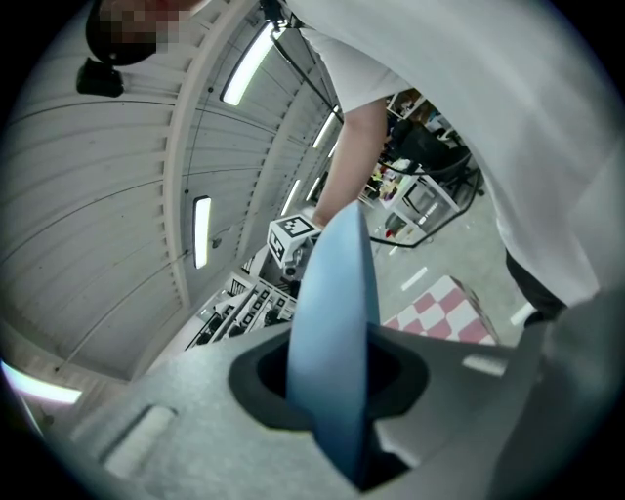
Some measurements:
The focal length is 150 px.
What's the camera-distance offset of pixel x=224, y=245 beyond pixel x=286, y=234?
(A) 3.9 metres
(B) 2.7 metres
Answer:
(B) 2.7 metres
Say how much deeper pixel x=314, y=114 sits than pixel x=453, y=290.
(A) 5.0 metres
(B) 2.9 metres
Answer:
(B) 2.9 metres
Which is nearest the camera out of pixel x=361, y=325 and pixel x=225, y=253?
(A) pixel x=361, y=325
(B) pixel x=225, y=253
Answer:
(A) pixel x=361, y=325
If you stretched a string from pixel x=314, y=114 straight to pixel x=453, y=290, how long would it be?
(A) 4.9 metres
(B) 9.8 metres
Answer:
(A) 4.9 metres
Depth reading at pixel x=277, y=300?
(A) 5.9 metres
(B) 18.6 metres
(C) 10.5 metres
(D) 3.3 metres
Answer:
(D) 3.3 metres
Could you work out the distance between pixel x=286, y=234 and pixel x=361, y=325?
(A) 0.4 metres
(B) 0.2 metres
Answer:
(B) 0.2 metres
